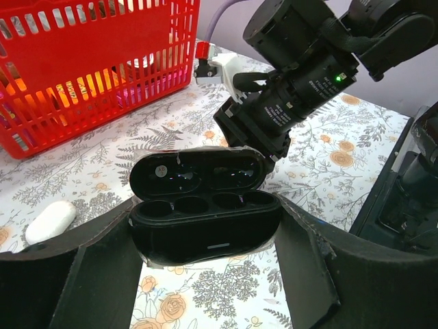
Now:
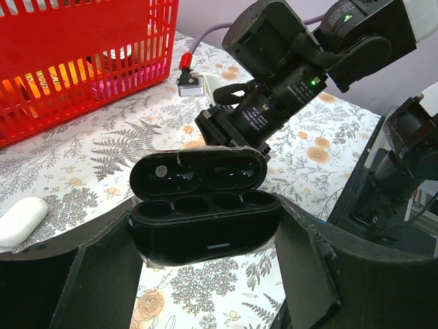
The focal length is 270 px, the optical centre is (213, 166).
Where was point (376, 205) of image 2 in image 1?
[404, 210]
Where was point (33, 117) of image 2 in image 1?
[62, 125]
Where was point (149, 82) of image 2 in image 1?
[171, 89]
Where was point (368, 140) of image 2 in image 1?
[395, 142]
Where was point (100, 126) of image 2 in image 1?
[125, 132]
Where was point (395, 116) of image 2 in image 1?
[426, 118]
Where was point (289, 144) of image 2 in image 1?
[311, 148]
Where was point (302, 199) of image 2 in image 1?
[326, 204]
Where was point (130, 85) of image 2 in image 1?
[152, 92]
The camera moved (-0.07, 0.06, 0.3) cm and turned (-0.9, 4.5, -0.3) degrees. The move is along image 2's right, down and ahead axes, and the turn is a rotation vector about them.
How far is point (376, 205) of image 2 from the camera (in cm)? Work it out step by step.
Same point in image 1: (404, 210)
Lens distortion: small
Corrected for the turn = (404, 210) rotated by (0.9, -4.5, 0.3) degrees = (373, 204)
Shift in x = 373 - 376 = -3 px, too small to triangulate
Depth by eye: about 41.1 cm
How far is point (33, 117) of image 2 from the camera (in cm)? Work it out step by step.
Same point in image 1: (62, 125)
Lens distortion: small
Corrected for the turn = (62, 125) rotated by (0.9, -4.5, 0.3) degrees = (33, 118)
Shift in y = 118 - 117 = 1 px, too small to triangulate
Depth by eye: about 42.4 cm
